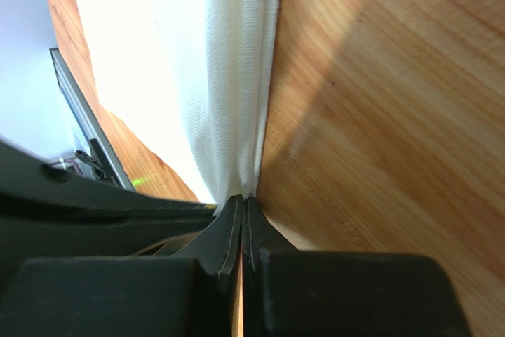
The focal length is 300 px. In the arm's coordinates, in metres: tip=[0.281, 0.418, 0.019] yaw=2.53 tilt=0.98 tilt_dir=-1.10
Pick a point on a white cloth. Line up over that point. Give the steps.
White cloth: at (182, 50)
Spot straight below the gripper: (240, 202)
Error right in the picture ≈ -0.037 m
Error up in the picture ≈ 0.068 m
Picture right, in the arm's axes = (cos(yaw), sin(yaw)) = (cos(2.53), sin(2.53)) = (-0.819, 0.574)
Picture up, in the arm's axes = (-sin(yaw), cos(yaw)) = (-0.574, -0.819)
Move = error right × picture right + error up × picture up = -0.037 × (-0.819, 0.574) + 0.068 × (-0.574, -0.819) = (-0.009, -0.077) m
Target = tip + move = (0.281, 0.418) + (-0.009, -0.077) = (0.272, 0.341) m
Length of the move = √((-0.009)² + (-0.077)²) = 0.078 m
Lined up to begin with (within 0.02 m)? 0.078 ≥ 0.02, so no
